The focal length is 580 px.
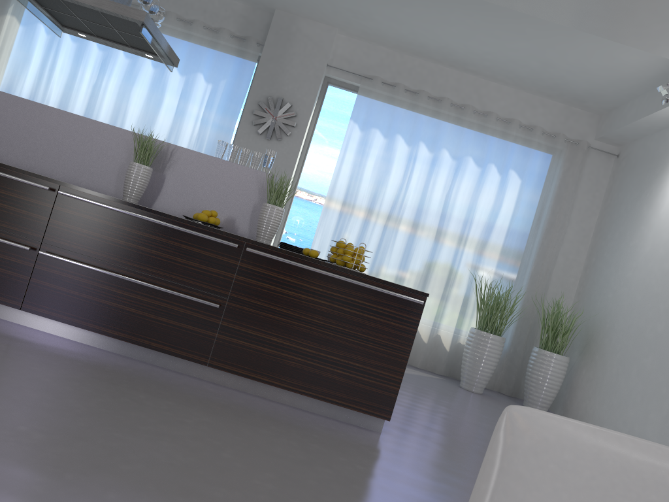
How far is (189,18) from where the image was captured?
6826mm

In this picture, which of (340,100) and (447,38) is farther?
(340,100)

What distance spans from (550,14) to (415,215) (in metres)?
2.75

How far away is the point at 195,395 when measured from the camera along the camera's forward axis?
9.81ft

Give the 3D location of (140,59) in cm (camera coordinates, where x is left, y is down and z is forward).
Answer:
(226, -223, 675)

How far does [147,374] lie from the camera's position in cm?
309

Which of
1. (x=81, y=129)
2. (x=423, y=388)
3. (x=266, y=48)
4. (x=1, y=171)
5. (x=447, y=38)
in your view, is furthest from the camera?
(x=266, y=48)

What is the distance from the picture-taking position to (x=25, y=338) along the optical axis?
121 inches

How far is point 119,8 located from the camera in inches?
152

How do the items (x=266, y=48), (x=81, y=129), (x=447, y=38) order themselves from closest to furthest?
1. (x=81, y=129)
2. (x=447, y=38)
3. (x=266, y=48)

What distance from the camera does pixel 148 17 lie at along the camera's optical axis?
12.8 ft

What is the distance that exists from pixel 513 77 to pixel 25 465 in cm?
626

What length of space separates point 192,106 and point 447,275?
11.7ft

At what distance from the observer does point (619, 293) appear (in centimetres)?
589

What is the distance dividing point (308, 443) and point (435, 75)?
17.3 ft

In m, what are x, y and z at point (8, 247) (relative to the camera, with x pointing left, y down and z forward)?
(1.84, -0.02, 3.27)

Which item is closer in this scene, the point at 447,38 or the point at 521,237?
the point at 447,38

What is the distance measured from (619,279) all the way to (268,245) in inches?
168

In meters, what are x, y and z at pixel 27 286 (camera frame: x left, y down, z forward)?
(1.74, 0.20, 3.28)

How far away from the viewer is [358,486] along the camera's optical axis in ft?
7.88

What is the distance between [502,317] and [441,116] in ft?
7.90

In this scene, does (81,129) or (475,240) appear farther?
(475,240)

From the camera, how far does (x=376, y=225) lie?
6769mm
